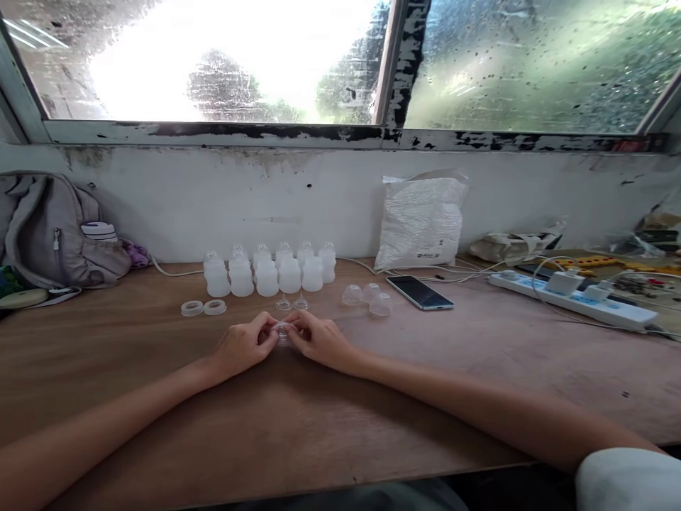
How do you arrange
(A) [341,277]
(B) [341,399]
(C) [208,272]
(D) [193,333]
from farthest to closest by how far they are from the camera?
1. (A) [341,277]
2. (C) [208,272]
3. (D) [193,333]
4. (B) [341,399]

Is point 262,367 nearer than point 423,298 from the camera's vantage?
Yes

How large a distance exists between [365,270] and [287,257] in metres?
0.265

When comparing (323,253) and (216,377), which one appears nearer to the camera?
(216,377)

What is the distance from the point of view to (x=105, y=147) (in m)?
0.435

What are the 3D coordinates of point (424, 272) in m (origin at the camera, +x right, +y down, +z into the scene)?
(0.227, 0.065, 0.702)

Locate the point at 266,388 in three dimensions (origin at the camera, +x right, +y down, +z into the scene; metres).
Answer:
(-0.094, 0.225, 0.273)

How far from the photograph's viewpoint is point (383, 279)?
623 millimetres

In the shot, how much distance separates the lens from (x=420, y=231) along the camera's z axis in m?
0.649

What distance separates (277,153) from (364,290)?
498 mm

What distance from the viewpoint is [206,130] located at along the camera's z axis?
0.516 m

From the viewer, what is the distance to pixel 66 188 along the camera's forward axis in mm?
390

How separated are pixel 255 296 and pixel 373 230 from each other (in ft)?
1.515

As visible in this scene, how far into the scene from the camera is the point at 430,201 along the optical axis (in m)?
0.633

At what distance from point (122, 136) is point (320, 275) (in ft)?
2.209

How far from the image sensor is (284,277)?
1.626 ft

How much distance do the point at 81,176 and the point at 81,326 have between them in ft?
1.599

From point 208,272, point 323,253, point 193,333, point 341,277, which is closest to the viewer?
point 193,333

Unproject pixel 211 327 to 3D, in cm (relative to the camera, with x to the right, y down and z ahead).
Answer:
(-23.3, 17.5, 37.0)

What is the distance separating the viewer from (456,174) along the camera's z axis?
72.3 centimetres

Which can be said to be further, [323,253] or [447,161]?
[447,161]

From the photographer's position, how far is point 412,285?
2.010 ft

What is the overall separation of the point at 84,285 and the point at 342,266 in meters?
0.692
